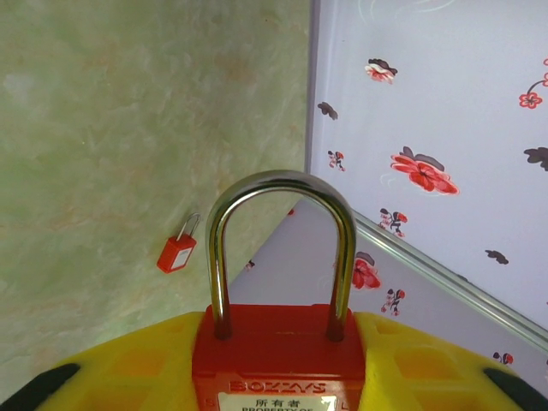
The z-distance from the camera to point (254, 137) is 476 mm.
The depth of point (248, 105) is 418 mm.
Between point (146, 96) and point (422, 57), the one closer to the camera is point (146, 96).
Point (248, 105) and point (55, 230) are 251 mm apart.
